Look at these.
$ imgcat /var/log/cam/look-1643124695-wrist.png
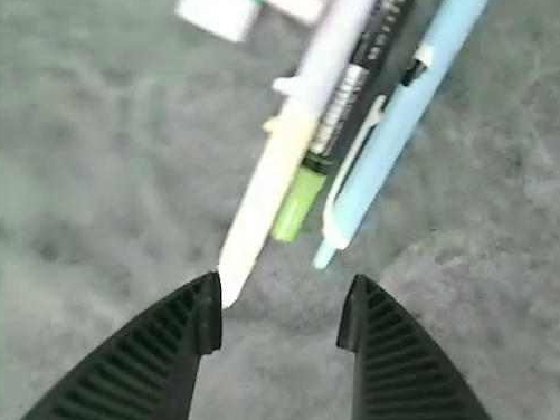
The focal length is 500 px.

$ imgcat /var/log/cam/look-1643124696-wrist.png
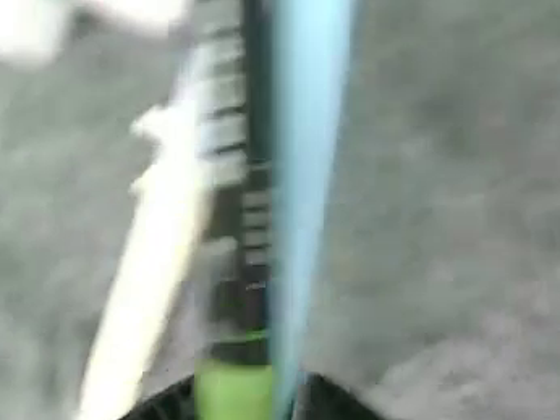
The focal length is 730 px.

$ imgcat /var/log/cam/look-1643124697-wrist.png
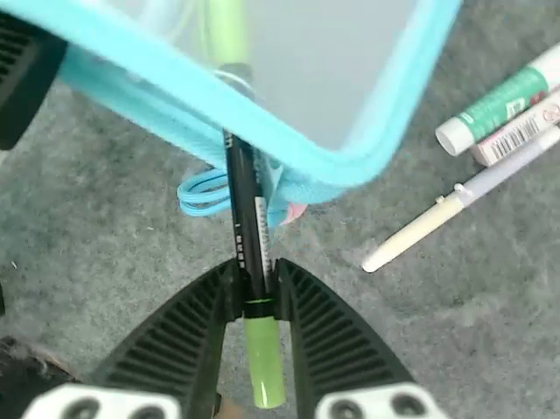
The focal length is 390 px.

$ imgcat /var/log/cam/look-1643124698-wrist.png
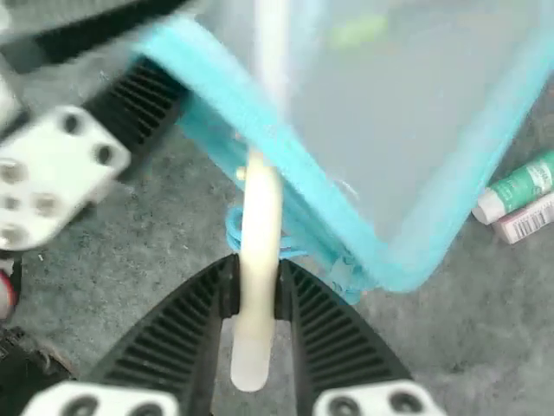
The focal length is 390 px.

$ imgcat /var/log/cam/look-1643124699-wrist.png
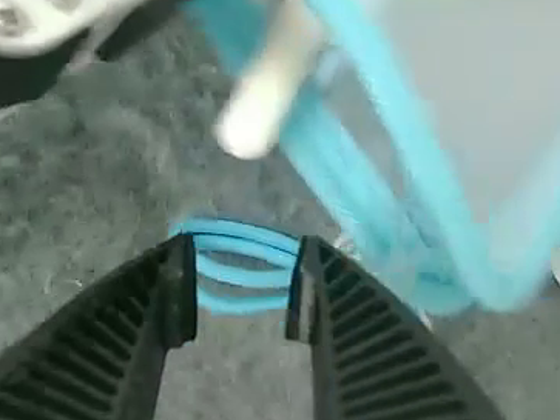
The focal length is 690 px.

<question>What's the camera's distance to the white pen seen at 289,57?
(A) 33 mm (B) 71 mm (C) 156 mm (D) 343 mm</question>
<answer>(C) 156 mm</answer>
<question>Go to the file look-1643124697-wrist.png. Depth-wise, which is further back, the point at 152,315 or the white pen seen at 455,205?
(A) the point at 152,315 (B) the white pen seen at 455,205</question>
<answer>(B) the white pen seen at 455,205</answer>
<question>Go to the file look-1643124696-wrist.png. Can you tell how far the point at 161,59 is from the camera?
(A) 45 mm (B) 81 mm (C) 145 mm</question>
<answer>(C) 145 mm</answer>
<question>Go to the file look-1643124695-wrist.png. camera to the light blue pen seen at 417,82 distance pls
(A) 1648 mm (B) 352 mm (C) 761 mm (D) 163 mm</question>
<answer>(D) 163 mm</answer>
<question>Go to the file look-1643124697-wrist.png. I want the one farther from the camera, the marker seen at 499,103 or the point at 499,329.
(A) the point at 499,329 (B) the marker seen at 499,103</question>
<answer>(A) the point at 499,329</answer>
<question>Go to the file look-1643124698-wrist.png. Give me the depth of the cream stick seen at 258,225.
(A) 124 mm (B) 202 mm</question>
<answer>(A) 124 mm</answer>
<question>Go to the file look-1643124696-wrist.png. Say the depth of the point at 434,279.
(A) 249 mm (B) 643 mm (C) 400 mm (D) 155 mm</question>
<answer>(D) 155 mm</answer>
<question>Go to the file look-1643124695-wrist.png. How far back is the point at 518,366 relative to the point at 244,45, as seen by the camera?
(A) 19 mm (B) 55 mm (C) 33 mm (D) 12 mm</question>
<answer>(C) 33 mm</answer>
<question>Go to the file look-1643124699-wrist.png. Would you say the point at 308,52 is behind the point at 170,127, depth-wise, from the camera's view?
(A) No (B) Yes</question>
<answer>(A) No</answer>
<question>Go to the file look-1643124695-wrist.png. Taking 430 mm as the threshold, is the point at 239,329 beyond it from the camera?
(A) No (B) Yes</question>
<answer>(A) No</answer>
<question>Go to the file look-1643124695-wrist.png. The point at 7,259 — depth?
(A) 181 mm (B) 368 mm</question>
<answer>(A) 181 mm</answer>
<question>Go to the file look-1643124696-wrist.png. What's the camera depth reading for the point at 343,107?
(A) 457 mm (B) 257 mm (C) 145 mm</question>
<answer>(C) 145 mm</answer>
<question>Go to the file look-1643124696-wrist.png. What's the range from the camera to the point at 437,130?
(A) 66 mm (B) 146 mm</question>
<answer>(B) 146 mm</answer>
